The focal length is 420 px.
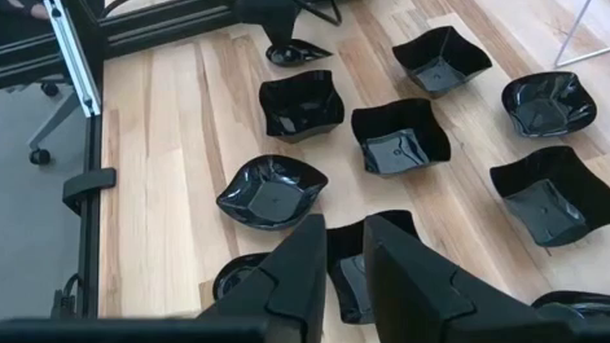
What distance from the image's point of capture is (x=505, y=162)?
1.413 feet

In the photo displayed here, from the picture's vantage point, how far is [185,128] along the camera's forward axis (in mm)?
525

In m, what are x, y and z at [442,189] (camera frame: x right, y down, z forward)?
(0.138, 0.018, 0.426)

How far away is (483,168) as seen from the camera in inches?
16.97

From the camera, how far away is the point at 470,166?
43.5 centimetres

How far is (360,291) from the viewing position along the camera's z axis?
0.378 m

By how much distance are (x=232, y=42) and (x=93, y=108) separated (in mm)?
208

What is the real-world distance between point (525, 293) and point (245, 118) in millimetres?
350

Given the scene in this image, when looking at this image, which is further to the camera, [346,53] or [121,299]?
[346,53]

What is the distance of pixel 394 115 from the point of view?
45.2 centimetres

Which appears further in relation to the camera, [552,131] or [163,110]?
[163,110]

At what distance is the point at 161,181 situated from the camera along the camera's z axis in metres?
0.485

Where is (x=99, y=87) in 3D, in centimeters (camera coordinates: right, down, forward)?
(-28.7, -11.7, 58.1)

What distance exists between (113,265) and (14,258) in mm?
1327

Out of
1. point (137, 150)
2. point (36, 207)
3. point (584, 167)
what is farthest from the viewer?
point (36, 207)

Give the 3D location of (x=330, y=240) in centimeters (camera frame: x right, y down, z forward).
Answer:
(2.4, 6.3, 39.0)

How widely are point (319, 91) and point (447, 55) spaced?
165 mm

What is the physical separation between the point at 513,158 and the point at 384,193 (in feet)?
0.453

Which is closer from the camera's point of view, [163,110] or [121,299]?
[121,299]

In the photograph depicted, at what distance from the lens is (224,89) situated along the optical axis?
1.812 feet

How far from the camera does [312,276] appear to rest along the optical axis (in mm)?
73

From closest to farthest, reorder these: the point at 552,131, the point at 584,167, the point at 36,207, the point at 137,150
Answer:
the point at 584,167 < the point at 552,131 < the point at 137,150 < the point at 36,207

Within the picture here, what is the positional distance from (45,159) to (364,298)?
1712 millimetres
